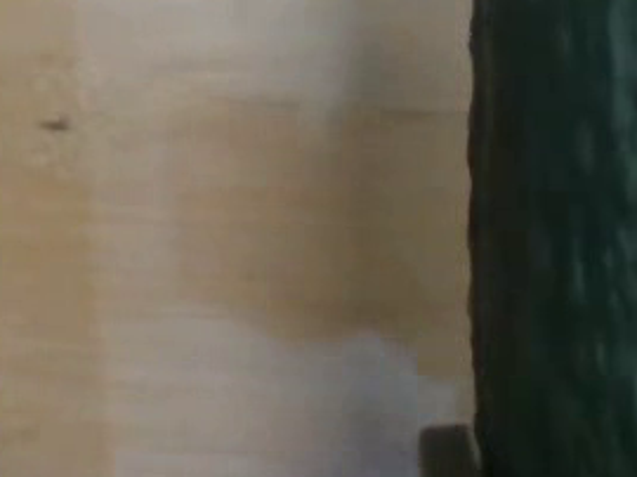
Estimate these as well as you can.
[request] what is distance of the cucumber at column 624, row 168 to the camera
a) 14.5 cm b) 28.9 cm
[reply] a
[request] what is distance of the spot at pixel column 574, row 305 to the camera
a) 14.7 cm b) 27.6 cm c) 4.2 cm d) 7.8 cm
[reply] a
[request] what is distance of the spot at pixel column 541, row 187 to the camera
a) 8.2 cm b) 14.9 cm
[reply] b
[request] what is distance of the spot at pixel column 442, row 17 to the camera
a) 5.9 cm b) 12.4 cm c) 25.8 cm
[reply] c
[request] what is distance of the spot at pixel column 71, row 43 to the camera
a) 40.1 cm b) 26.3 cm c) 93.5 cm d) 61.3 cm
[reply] b
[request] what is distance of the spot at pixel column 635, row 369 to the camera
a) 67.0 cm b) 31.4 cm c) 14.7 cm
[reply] c
